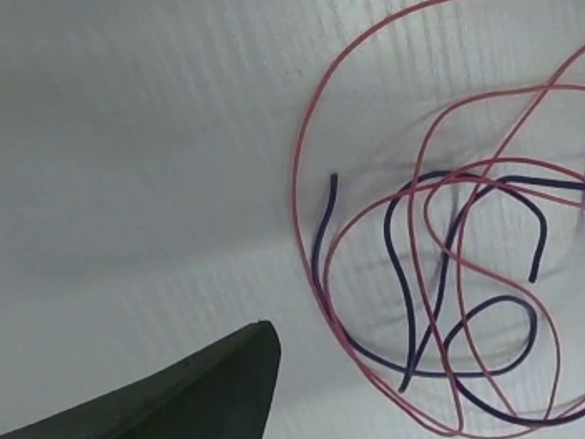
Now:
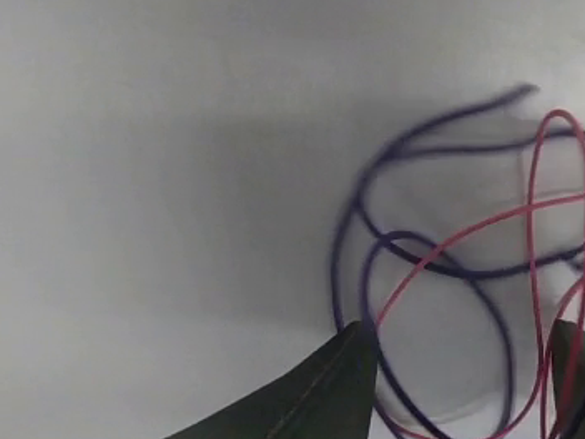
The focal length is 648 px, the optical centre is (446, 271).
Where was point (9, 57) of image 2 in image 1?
out of view
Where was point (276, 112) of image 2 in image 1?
out of view
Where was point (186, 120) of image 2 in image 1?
out of view
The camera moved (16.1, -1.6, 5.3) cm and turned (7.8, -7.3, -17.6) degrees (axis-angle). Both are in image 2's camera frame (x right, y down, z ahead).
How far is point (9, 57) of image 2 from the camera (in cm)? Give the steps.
In image 1: out of view, so can't triangulate
Depth by eye ≈ 13.2 cm
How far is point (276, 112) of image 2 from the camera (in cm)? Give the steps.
In image 1: out of view, so can't triangulate
Depth by eye ≈ 13.7 cm
